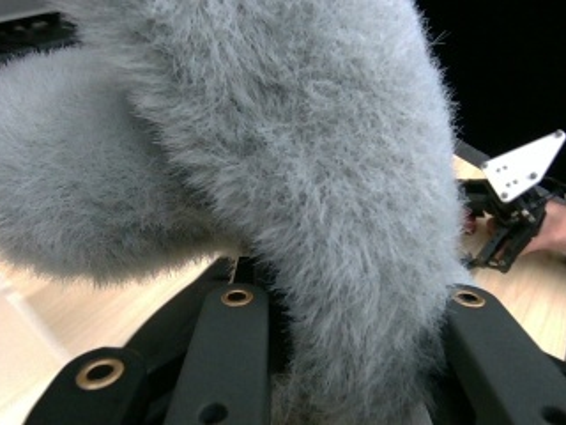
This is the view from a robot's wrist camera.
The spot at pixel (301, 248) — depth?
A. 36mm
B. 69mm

B

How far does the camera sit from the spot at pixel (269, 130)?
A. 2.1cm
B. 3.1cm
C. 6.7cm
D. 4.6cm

C

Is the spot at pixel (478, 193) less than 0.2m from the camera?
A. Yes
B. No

B

